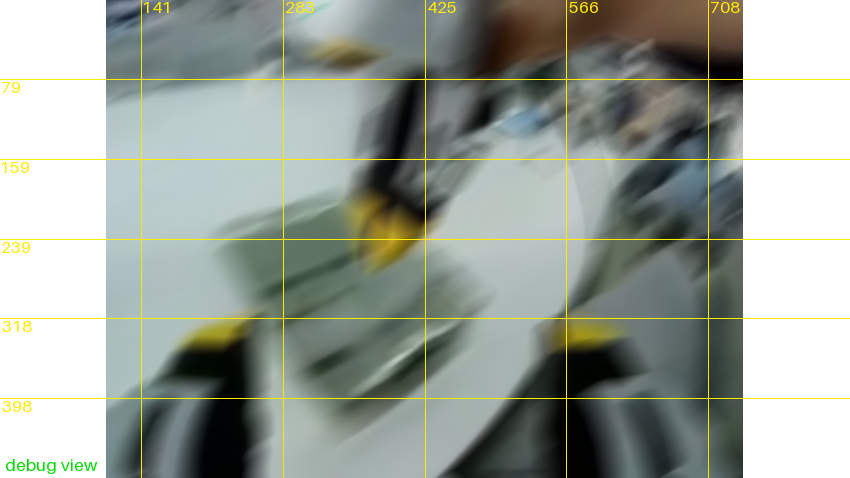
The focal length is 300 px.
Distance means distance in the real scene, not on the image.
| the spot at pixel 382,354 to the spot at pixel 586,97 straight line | 132.3 centimetres |
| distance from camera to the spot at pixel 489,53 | 12.1 centimetres |
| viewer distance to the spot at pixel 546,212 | 52.5 centimetres |
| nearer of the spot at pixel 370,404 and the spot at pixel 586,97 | the spot at pixel 370,404 |
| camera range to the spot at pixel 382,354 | 19.8 centimetres |
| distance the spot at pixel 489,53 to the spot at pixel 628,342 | 27.1 centimetres |
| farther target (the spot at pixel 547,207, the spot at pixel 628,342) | the spot at pixel 547,207 |
